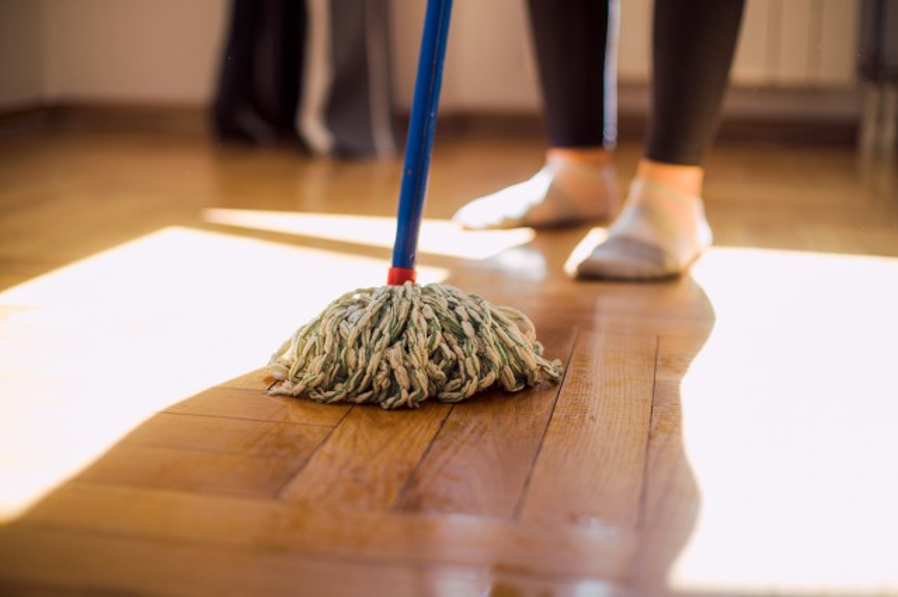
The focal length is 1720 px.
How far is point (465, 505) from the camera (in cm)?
136.2
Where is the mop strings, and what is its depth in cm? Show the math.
Location: (409, 348)
Edges: (271, 359), (540, 345)
Size in pixels = √((540 - 271)² + (359 - 345)²) = 269 px
Actual size ≈ 24.1 cm
Distance from the camera = focal length · actual size / size in pixels = 1720 · 24.1 / 269 = 154.1 cm
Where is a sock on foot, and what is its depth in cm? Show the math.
Location: (546, 199)
Edges: (453, 219), (615, 184)
Size in pixels = √((615 - 453)² + (219 - 184)²) = 166 px
Actual size ≈ 20.9 cm
Distance from the camera = focal length · actual size / size in pixels = 1720 · 20.9 / 166 = 216.6 cm
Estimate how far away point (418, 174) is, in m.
1.636
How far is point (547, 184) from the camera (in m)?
2.165
